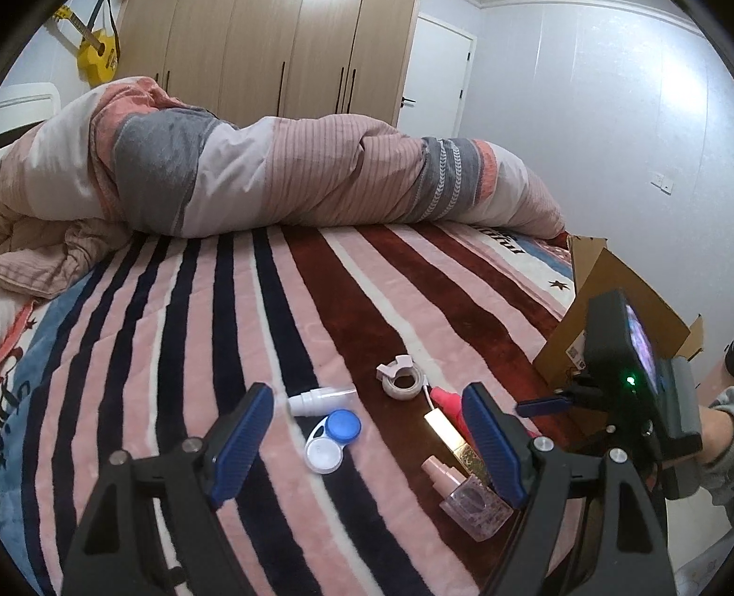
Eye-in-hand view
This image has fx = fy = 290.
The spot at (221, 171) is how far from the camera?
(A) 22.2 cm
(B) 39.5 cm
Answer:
B
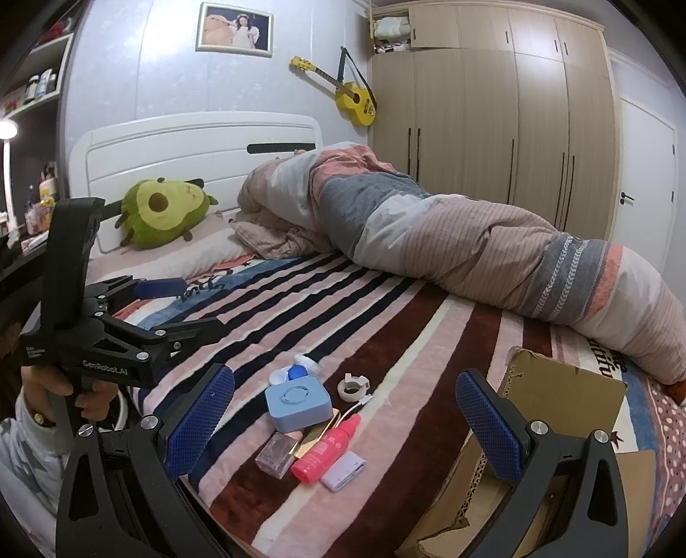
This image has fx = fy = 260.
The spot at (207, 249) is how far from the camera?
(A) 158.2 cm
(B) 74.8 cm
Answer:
B
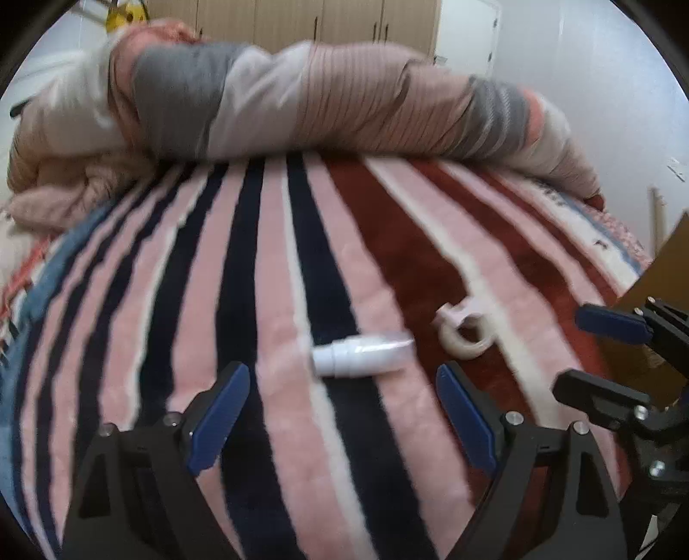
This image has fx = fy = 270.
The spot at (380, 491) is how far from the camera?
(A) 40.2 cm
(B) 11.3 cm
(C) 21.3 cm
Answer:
B
